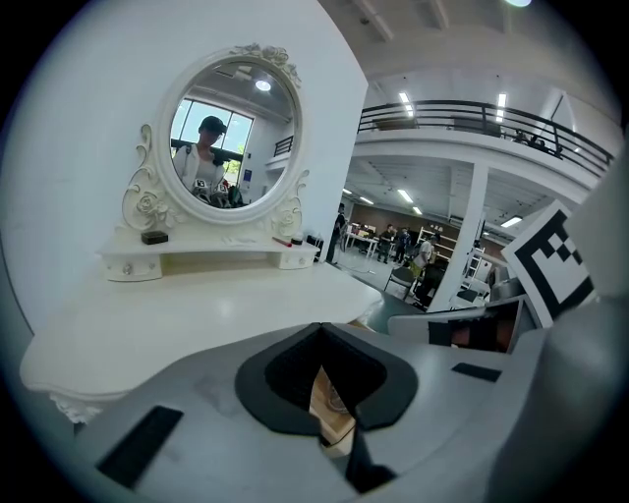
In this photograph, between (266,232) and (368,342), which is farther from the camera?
(266,232)

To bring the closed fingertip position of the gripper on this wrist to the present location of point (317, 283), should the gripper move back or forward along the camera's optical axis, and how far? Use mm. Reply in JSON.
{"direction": "forward", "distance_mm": 417}

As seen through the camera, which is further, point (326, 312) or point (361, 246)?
point (361, 246)

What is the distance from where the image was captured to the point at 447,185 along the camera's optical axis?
2.512 metres

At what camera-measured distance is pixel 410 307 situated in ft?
6.824

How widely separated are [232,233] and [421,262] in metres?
3.134

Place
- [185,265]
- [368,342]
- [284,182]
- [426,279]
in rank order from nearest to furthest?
1. [368,342]
2. [185,265]
3. [284,182]
4. [426,279]

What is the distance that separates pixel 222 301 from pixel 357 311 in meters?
0.362

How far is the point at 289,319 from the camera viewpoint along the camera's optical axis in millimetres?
320

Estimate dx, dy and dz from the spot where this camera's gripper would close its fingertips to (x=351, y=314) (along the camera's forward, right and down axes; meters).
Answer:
(0.282, 0.088, 0.124)

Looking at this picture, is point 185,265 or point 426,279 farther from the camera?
point 426,279

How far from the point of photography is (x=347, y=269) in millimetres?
3529

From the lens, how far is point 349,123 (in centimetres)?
70.3

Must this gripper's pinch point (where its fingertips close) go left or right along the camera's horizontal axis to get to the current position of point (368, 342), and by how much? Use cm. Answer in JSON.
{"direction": "right", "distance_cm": 2.2}

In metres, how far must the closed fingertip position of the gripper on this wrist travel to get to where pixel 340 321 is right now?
0.281

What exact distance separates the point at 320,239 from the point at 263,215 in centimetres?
28.9

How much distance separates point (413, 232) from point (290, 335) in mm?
5216

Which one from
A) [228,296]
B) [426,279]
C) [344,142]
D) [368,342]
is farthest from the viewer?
[426,279]

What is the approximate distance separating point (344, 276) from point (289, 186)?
1.471 ft

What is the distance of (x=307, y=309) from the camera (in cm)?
37.0

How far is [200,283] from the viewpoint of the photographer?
13.39 inches

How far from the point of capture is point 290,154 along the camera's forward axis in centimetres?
54.6

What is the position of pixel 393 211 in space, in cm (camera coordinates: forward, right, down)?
(452.8, 253.6, -132.3)

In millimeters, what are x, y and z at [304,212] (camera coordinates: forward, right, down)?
(672, -58, -180)

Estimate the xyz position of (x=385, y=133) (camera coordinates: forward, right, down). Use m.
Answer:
(2.111, 1.231, -2.126)

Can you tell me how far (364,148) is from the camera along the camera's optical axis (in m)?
2.546

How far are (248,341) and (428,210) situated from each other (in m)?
5.312
